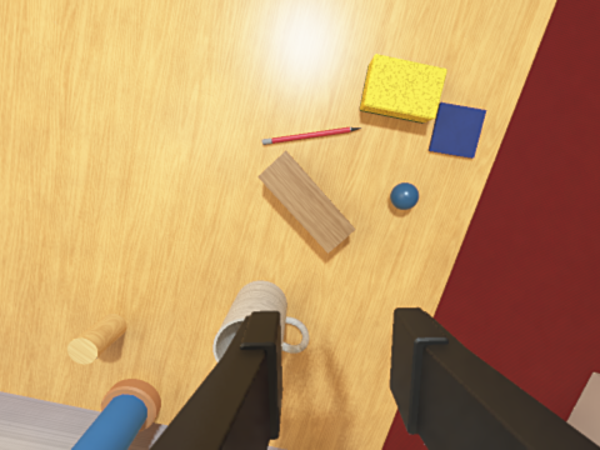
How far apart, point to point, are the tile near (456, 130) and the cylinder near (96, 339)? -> 586 mm.
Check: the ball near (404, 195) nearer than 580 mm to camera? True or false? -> True.
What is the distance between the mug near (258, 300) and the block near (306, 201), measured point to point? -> 148 mm.
